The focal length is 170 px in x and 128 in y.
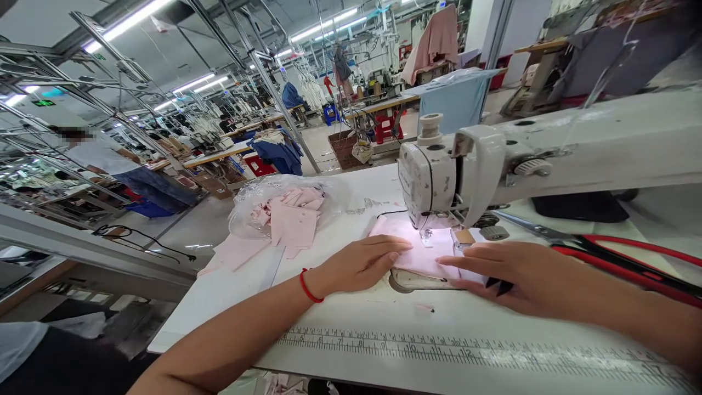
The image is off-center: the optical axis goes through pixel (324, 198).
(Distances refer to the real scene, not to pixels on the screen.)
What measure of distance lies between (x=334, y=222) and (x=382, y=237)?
141 mm

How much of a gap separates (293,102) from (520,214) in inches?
192.91

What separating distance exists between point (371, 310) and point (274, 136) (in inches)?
70.08

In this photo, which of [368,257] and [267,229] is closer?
[368,257]

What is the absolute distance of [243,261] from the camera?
360mm

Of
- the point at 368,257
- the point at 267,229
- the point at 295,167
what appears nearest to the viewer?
the point at 368,257

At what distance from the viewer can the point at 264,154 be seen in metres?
1.666

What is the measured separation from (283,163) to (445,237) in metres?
1.724

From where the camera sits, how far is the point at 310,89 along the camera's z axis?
3496 millimetres

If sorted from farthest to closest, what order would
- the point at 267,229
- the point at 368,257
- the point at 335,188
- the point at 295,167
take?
the point at 295,167 → the point at 335,188 → the point at 267,229 → the point at 368,257

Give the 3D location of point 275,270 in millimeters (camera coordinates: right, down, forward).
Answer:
(-93, 182, 324)

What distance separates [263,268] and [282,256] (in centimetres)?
4.6

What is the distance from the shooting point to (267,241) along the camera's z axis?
0.381 metres

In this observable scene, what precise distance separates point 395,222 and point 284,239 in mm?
239

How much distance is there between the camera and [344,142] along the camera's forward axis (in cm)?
183.6

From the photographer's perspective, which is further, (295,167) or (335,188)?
(295,167)

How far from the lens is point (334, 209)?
1.352 ft

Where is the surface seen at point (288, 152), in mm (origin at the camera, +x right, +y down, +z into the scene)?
(-358, -590, 1677)

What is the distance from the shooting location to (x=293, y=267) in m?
0.310

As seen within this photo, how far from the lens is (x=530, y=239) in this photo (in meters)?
0.234

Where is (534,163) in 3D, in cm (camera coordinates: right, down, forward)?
(13.0, -2.8, 10.6)

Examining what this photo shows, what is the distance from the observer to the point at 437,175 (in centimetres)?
13.7
